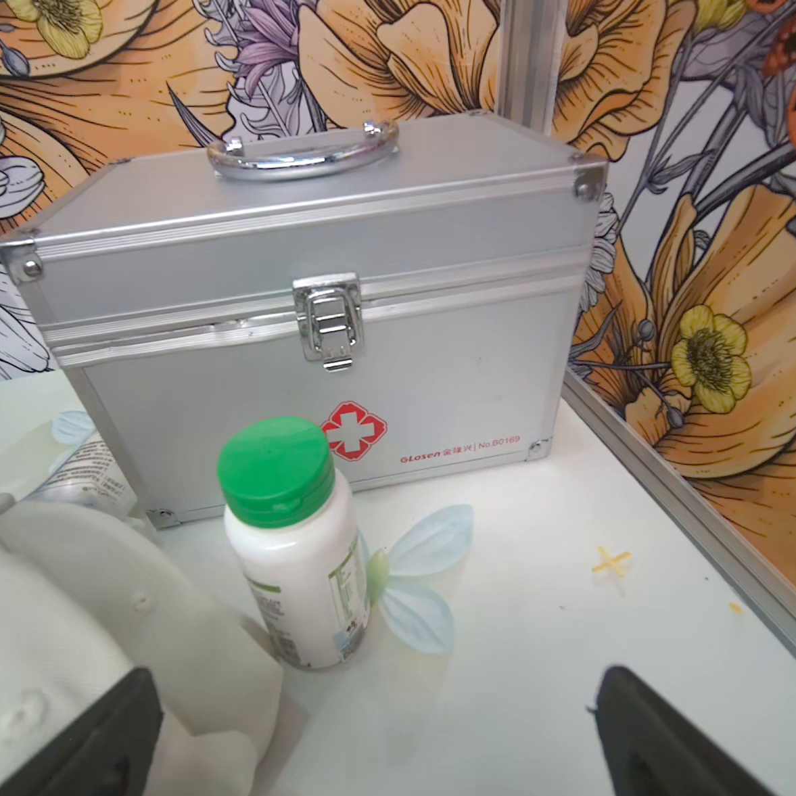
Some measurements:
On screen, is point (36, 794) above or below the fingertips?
In the shot, point (36, 794) is below the fingertips.
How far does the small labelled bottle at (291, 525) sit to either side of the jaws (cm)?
Around 3.1 centimetres to the left.
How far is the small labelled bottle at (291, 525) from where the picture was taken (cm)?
Close to 16.0 centimetres.
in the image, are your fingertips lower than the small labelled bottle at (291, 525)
Yes.
